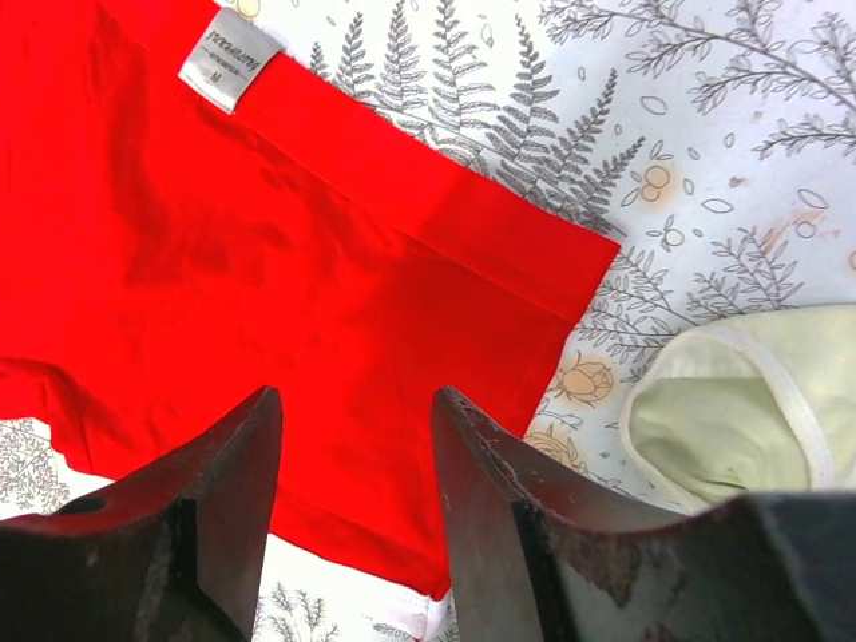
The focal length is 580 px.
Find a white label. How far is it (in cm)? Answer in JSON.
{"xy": [233, 52], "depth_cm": 24.6}
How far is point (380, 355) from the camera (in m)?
0.25
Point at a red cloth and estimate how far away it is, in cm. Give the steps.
Pixel: (181, 253)
Edges: (65, 456), (298, 66)
Size in pixels = sqrt((298 - 65)^2 + (456 - 66)^2) = 454 px
Physical size ≈ 21.0 cm
Distance = focal length * physical size / size in pixels = 580 * 21.0 / 454 = 26.8 cm
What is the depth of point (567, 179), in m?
0.23
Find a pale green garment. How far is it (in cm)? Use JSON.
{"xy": [772, 407], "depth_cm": 20.8}
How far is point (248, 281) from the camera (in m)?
0.25
